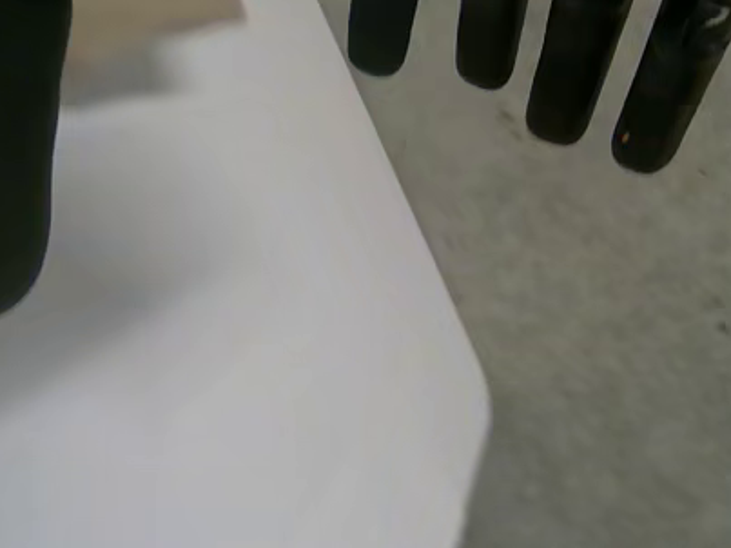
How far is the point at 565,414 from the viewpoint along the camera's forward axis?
65.9 centimetres

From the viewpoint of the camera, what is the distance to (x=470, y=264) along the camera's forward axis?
0.64 m

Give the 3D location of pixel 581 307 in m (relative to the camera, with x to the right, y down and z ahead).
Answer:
(0.188, 0.029, 0.620)

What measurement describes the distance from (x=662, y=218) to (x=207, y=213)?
0.39 m

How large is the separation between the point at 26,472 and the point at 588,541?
60.7 cm

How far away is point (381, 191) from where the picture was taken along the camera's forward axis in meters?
0.59

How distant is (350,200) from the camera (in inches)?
21.03

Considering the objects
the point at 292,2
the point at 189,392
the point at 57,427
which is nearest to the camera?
the point at 57,427

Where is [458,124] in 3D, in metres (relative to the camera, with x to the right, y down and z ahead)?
(0.078, -0.126, 0.600)

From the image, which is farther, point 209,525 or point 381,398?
point 381,398

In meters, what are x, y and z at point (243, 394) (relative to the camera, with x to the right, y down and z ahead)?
(-0.056, 0.056, 0.334)

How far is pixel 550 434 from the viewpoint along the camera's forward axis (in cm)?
67.0

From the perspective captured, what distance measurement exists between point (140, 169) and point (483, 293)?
0.39m

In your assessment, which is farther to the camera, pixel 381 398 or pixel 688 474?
pixel 688 474

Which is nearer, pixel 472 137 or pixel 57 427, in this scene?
pixel 57 427

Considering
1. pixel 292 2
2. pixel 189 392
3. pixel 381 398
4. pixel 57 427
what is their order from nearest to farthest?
pixel 57 427 < pixel 189 392 < pixel 381 398 < pixel 292 2

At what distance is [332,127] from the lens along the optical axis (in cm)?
55.6

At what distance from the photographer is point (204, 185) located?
1.184 ft

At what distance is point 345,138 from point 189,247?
26.4 centimetres

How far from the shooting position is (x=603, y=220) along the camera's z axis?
1.935 ft

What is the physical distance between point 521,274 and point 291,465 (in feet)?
1.11

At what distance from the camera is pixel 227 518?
0.984 ft

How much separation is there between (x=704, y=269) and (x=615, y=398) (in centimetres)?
14.0
